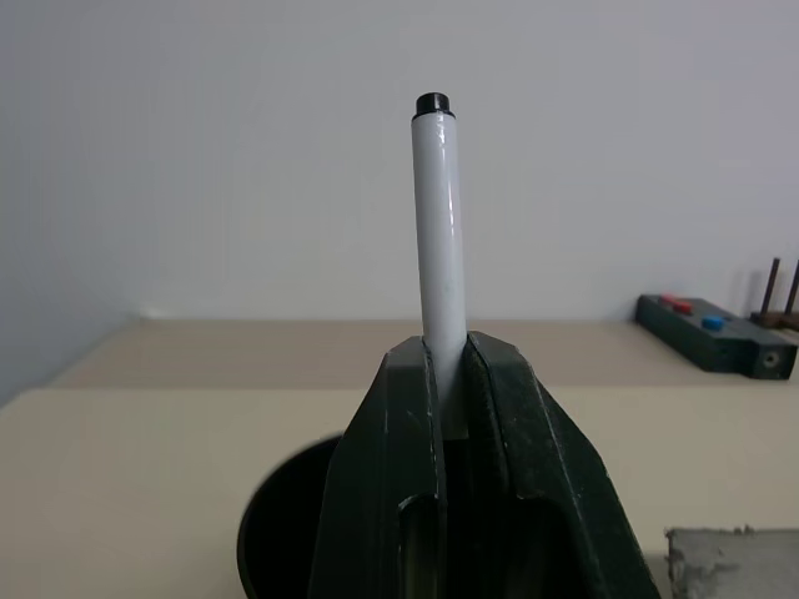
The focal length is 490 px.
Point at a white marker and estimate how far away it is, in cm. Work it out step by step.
Pixel: (437, 224)
Opposite edges: (432, 94), (447, 395)
Span in pixels = sqrt((447 - 432)**2 + (395 - 94)**2) = 301 px
Real span ~ 5.8 cm
Depth = focal length * real span / span in pixels = 490 * 5.8 / 301 = 9.4 cm
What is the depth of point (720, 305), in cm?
67.5
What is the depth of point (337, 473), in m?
0.062
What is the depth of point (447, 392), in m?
0.088
